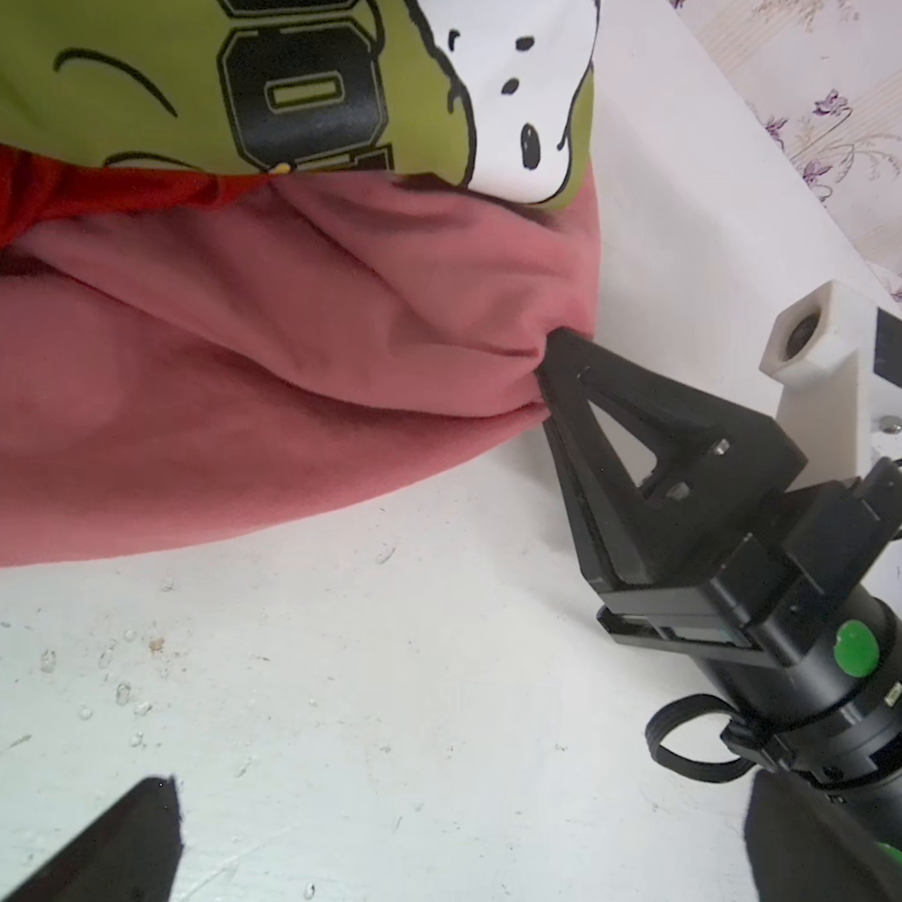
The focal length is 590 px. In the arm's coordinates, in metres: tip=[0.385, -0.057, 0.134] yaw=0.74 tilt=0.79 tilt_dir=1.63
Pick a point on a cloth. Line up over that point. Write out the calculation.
Cloth: at (150, 412)
Spot straight below the gripper: (262, 674)
Error right in the image: about -0.040 m
Error up in the image: about 0.077 m
Image right, in the arm's axes = (cos(yaw), sin(yaw)) = (cos(0.74), sin(0.74)) = (0.738, 0.674)
Image up, in the arm's axes = (-sin(yaw), cos(yaw)) = (-0.674, 0.738)
Move = error right * image right + error up * image up = -0.040 * (0.738, 0.674) + 0.077 * (-0.674, 0.738) = (-0.081, 0.030) m
New position = tip + move = (0.385, -0.057) + (-0.081, 0.030) = (0.304, -0.027) m
Length of the move = sqrt((-0.081)^2 + 0.030^2) = 0.086 m
Lined up already (within 0.02 m)? 0.086 >= 0.02, so no
